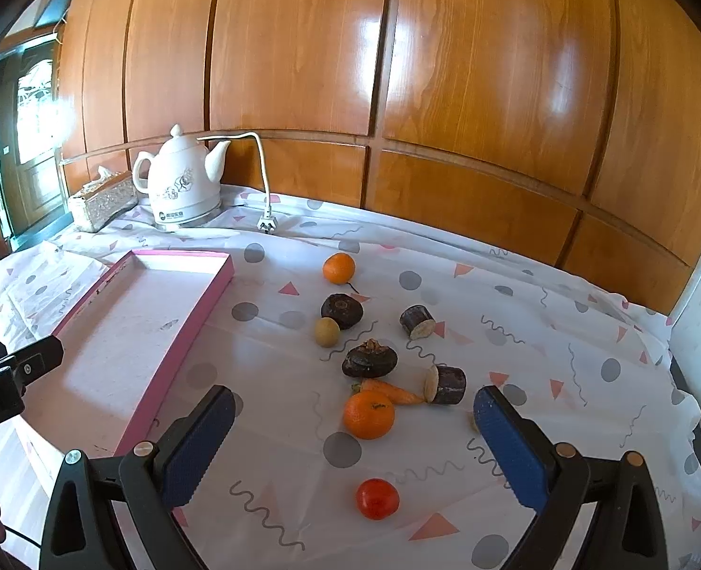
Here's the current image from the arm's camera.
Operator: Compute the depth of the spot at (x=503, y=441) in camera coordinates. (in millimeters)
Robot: Roughly 76 millimeters
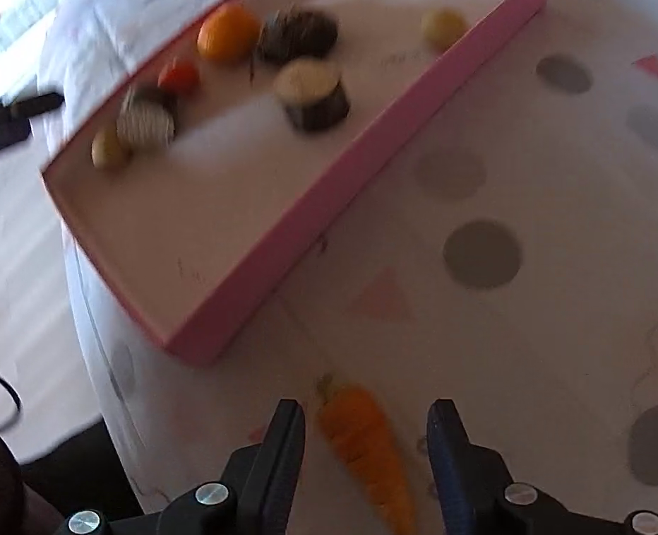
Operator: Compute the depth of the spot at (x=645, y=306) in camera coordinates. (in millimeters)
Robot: Roughly 136 millimeters
